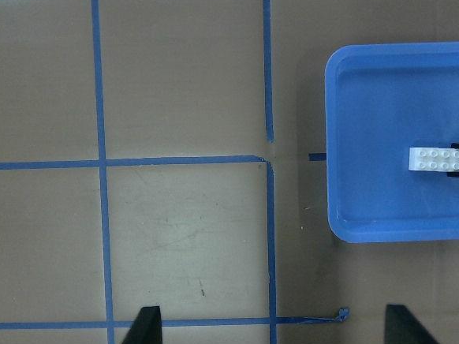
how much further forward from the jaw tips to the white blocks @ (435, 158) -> Close to 35.4 cm.
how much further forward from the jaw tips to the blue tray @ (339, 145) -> Close to 37.4 cm.
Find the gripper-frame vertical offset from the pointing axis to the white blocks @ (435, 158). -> Move 4.5 cm up.
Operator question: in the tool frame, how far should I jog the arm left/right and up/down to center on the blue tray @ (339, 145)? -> You'd move 11.8 cm to the right and 6.3 cm up.
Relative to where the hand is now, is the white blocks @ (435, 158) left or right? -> That's right.
